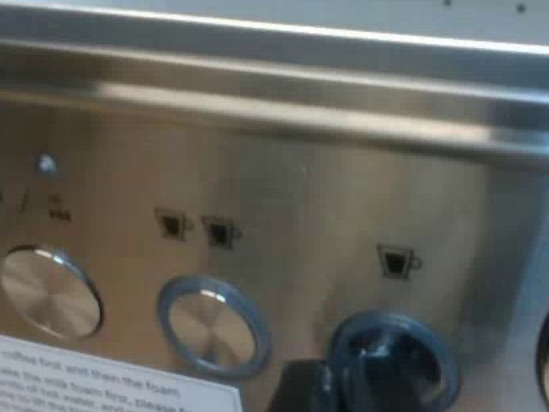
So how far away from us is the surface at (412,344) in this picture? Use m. 0.115m
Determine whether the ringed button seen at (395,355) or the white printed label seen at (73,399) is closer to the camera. the ringed button
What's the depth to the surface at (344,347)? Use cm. 12.1cm
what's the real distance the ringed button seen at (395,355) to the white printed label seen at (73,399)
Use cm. 6.9cm
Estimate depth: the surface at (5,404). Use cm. 16.6cm
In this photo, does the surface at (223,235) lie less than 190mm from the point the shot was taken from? yes
